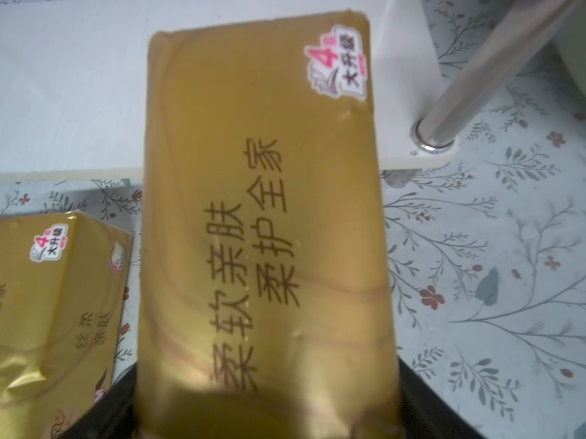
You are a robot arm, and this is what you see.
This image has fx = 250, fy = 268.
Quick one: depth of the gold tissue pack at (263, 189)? Maybe 7cm.
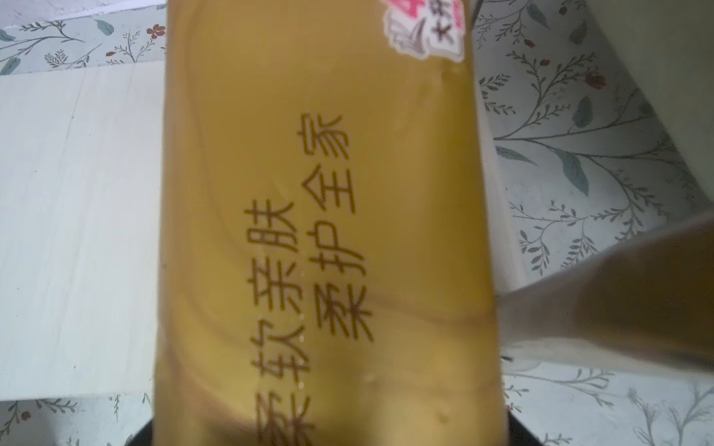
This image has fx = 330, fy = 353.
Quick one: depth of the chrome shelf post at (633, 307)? Maybe 8cm.
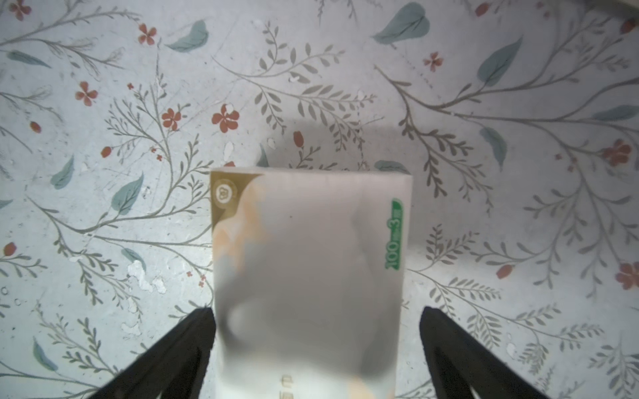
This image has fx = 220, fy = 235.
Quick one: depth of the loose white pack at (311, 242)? Maybe 9cm.
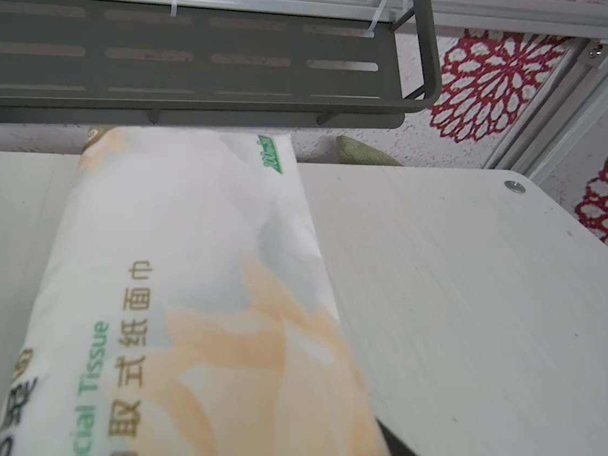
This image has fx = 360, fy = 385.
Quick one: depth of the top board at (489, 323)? Maybe 19cm.
